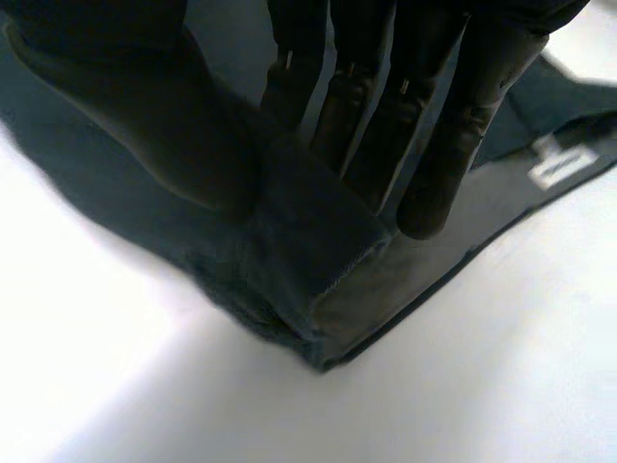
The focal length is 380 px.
**How far do you reckon pixel (252, 410) is from pixel (68, 374)?
[a] 0.009 meters
[b] 0.081 meters
[c] 0.019 meters
[d] 0.040 meters**
b

**How far do you reckon pixel (120, 330) is from pixel (594, 31)?
[a] 0.223 meters
[b] 0.360 meters
[c] 0.139 meters
[d] 0.581 meters**
d

**How far do you reckon pixel (101, 339) is from pixel (141, 355)? [metres]**
0.020 meters.

**Depth to pixel (594, 31), please.
[a] 0.448 meters
[b] 0.923 meters**
a

**How far from the camera would you say pixel (101, 339) is?
[a] 0.171 meters
[b] 0.082 meters
[c] 0.039 meters
[d] 0.358 meters**
a

